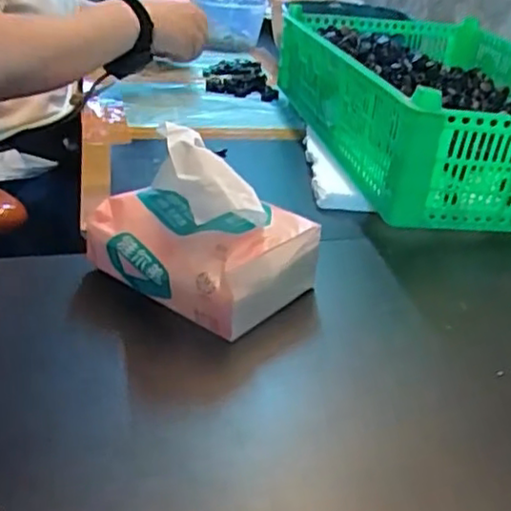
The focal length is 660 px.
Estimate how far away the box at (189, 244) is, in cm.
44.3
